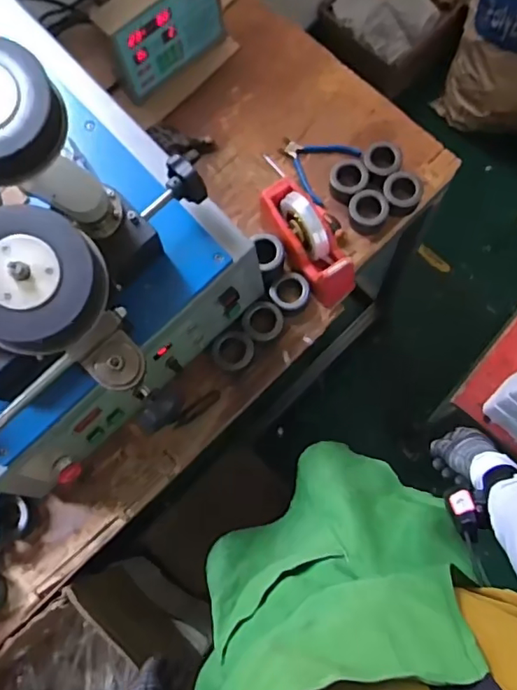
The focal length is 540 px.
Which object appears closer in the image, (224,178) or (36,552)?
(36,552)

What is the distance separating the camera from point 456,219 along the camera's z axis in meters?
1.802

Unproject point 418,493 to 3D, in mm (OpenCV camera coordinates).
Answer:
(231, 214, 742)

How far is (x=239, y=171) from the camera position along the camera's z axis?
103.9 centimetres

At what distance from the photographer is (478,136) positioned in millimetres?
1699

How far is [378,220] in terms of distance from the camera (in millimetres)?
944

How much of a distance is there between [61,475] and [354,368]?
1054 mm

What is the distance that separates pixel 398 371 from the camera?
182.8 centimetres

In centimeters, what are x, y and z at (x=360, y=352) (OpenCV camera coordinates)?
(31.0, 2.7, 161.5)

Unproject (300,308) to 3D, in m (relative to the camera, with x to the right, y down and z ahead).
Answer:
(0.072, -0.058, 0.914)

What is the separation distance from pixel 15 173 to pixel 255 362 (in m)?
0.450

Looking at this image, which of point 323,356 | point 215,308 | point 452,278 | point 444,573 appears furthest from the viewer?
point 452,278

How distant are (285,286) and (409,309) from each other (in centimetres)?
97.1

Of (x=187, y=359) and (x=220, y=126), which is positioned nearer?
(x=187, y=359)

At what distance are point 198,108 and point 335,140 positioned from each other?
0.890 feet

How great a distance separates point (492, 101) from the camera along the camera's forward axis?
160.2 cm

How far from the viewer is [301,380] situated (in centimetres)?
151.6

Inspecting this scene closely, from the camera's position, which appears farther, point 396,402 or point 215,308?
point 396,402

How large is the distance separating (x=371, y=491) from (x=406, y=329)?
116.8 cm

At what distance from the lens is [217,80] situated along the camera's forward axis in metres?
1.091

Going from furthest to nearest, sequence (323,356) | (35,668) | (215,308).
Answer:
1. (323,356)
2. (35,668)
3. (215,308)

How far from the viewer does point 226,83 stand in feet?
3.563

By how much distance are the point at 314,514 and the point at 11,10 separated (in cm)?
86.1
